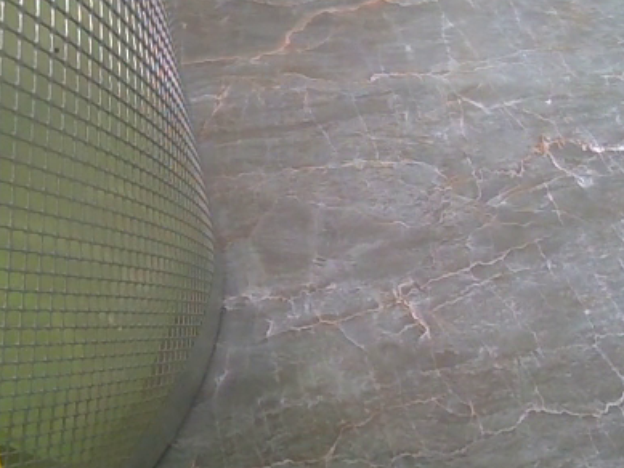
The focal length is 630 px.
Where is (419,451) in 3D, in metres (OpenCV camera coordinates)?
(0.029, 0.059, 0.171)

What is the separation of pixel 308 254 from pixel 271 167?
47mm

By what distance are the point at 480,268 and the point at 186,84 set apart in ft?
0.532

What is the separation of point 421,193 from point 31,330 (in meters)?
0.148

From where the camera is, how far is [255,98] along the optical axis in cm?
27.9

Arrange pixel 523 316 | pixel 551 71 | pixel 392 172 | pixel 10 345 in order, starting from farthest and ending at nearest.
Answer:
pixel 551 71 → pixel 392 172 → pixel 523 316 → pixel 10 345

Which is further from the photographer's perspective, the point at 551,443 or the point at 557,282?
the point at 557,282

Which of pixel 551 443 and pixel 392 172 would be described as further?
pixel 392 172

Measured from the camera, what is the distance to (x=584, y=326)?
0.190 meters

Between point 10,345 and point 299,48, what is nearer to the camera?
point 10,345

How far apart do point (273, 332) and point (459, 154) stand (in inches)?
4.04

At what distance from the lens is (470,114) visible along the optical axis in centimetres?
25.8

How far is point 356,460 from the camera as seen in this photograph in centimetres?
17.0

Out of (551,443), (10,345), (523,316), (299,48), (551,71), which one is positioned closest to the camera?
(10,345)

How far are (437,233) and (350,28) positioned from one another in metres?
0.136

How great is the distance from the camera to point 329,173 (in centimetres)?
24.4

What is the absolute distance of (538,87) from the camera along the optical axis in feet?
0.871

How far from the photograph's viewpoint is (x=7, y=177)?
0.362 feet

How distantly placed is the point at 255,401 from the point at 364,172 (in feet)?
0.327

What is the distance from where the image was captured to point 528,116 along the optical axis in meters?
0.255

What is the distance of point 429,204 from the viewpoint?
22.8cm

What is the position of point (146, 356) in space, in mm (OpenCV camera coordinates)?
(-43, 32, 162)

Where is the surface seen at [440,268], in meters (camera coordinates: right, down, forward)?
(0.043, 0.011, 0.209)
